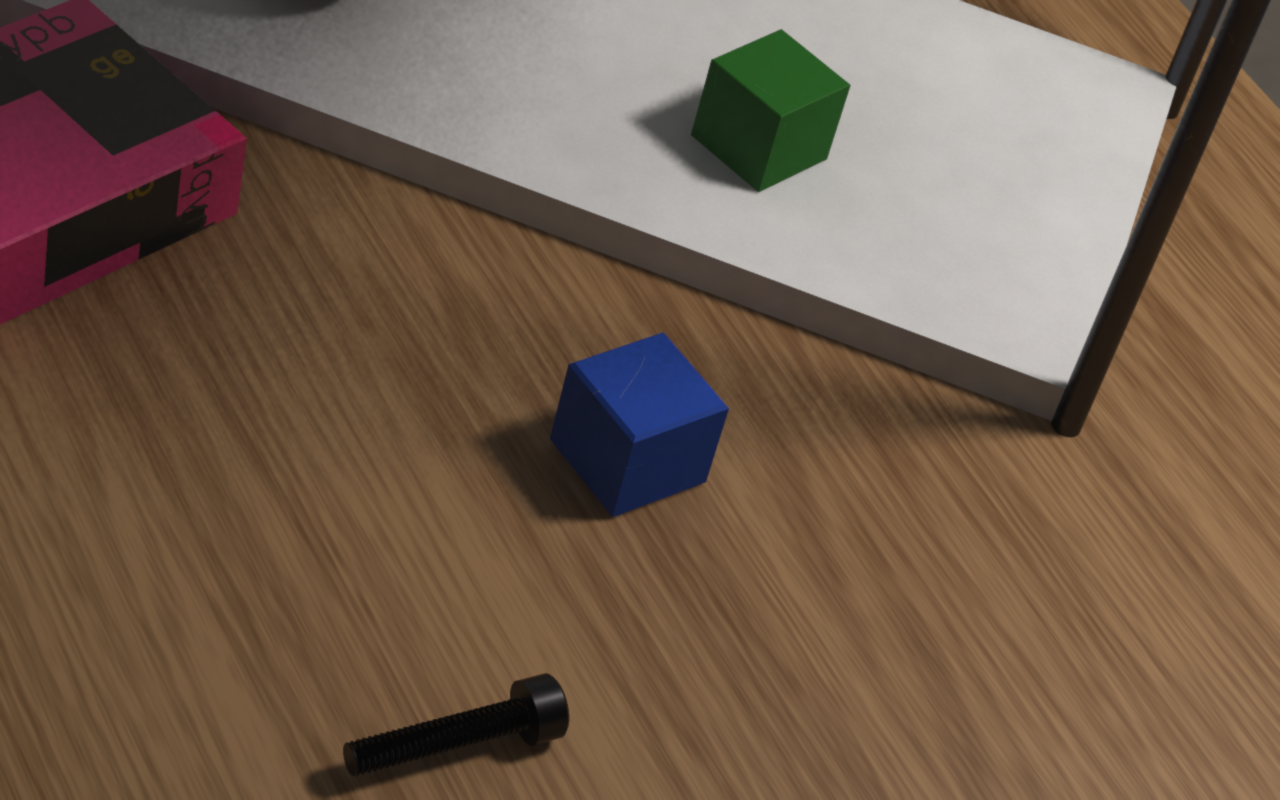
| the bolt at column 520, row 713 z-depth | 63.6cm. |
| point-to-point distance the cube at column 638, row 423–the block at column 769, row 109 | 12.0cm. |
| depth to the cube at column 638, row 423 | 68.2cm. |
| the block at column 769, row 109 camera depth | 76.1cm. |
